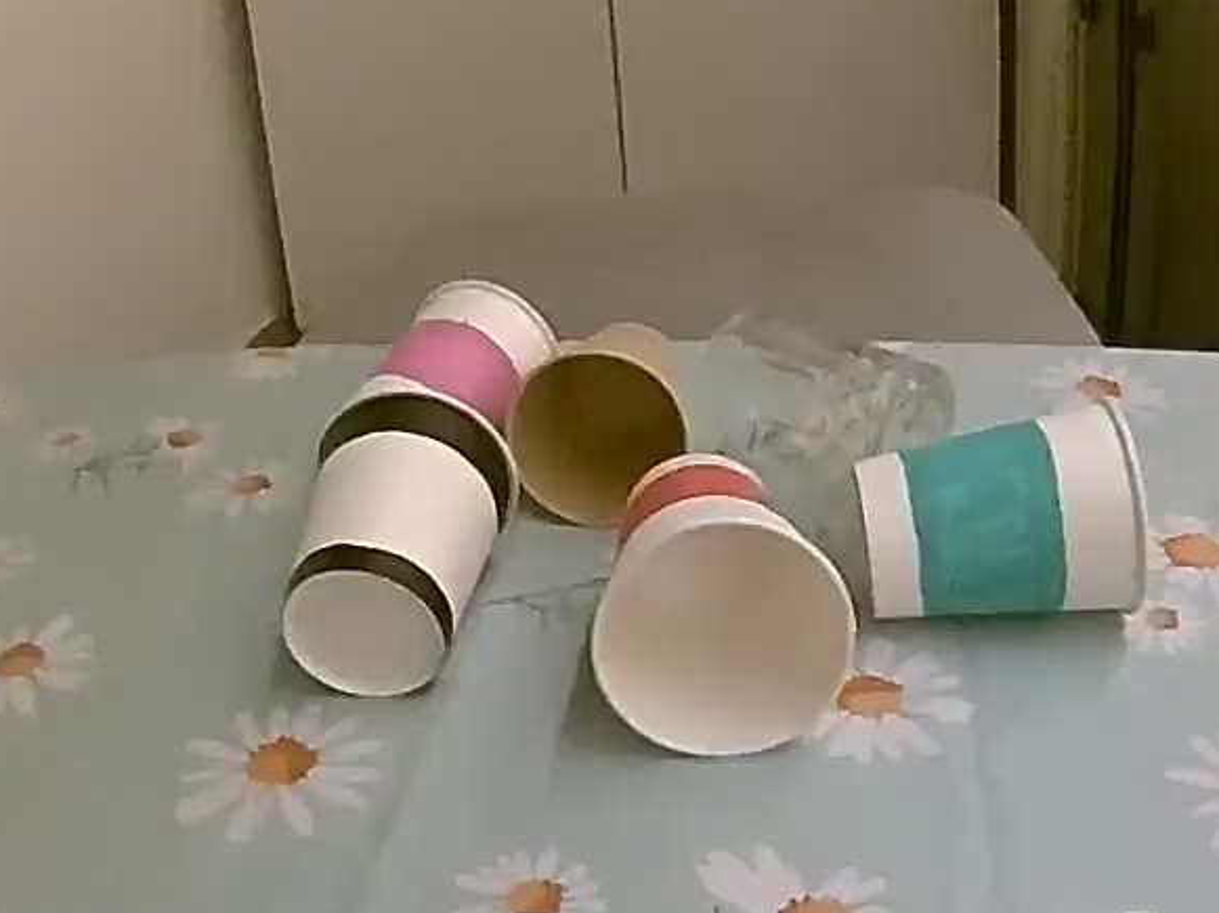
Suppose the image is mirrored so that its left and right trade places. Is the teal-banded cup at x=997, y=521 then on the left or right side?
Left.
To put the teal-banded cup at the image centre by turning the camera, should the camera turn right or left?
Right.
